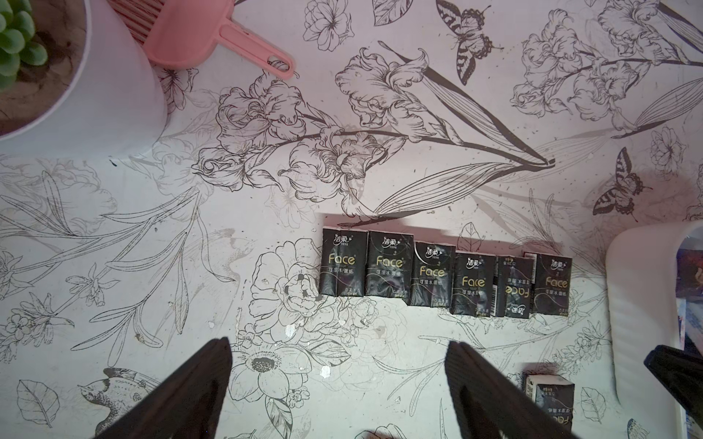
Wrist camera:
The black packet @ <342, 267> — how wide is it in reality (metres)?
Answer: 0.044
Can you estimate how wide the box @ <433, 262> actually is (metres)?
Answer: 0.043
